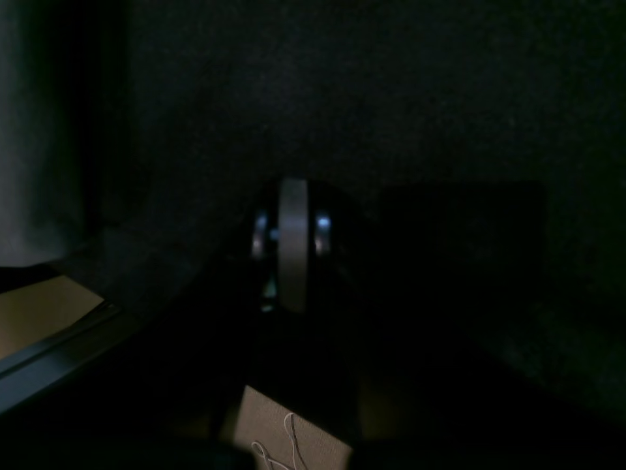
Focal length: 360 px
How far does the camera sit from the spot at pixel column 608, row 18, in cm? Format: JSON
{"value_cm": 7.6}
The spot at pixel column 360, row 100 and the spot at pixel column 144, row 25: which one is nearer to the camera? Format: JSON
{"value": "spot at pixel column 360, row 100"}
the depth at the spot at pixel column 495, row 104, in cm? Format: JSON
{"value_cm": 8.9}
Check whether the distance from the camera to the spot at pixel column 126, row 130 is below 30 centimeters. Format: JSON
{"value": true}
